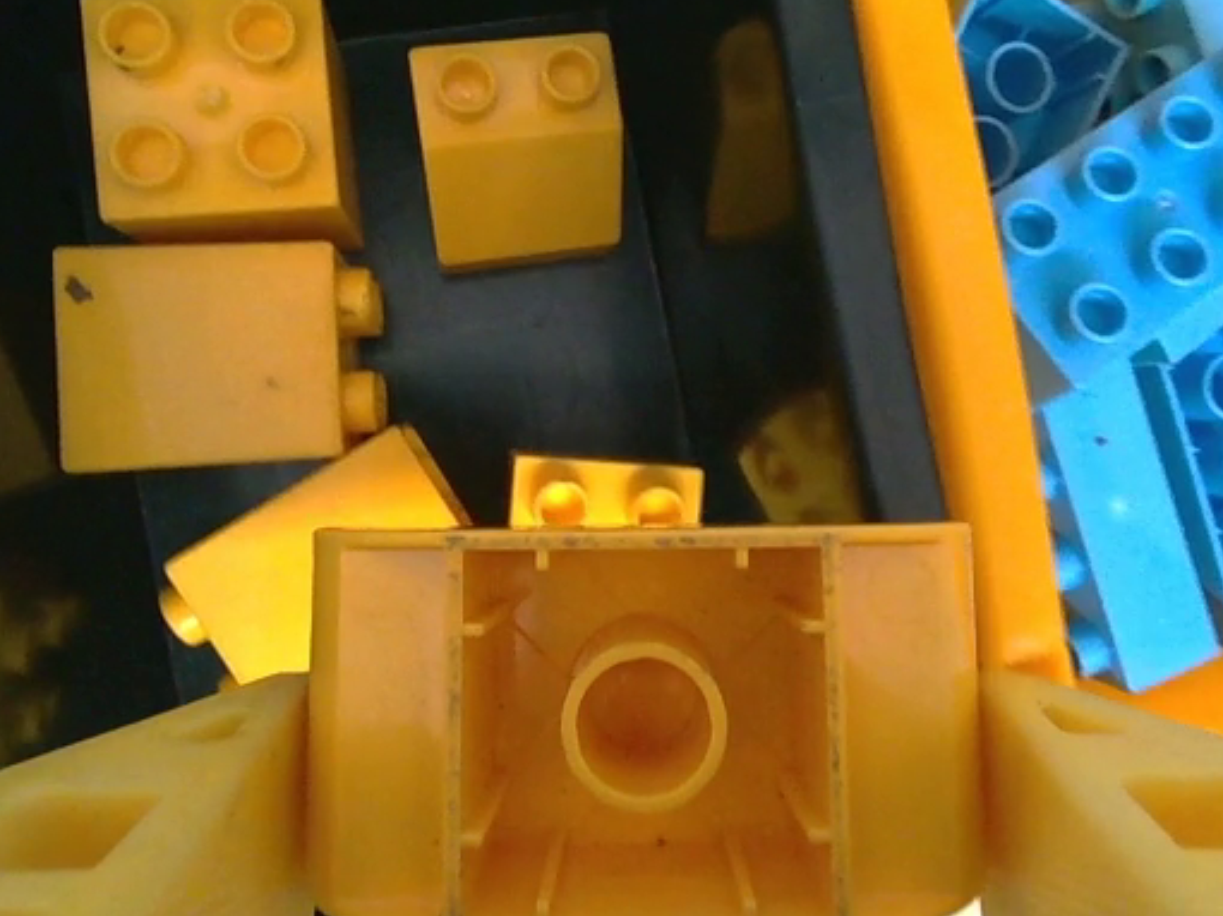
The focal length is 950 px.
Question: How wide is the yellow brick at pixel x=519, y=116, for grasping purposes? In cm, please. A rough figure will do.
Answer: Around 3 cm

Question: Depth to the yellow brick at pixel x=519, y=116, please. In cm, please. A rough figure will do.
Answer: Around 14 cm

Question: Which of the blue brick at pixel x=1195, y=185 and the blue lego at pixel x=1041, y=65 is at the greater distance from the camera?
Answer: The blue lego

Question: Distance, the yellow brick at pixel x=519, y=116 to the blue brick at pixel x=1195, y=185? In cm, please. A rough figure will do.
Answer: Around 11 cm

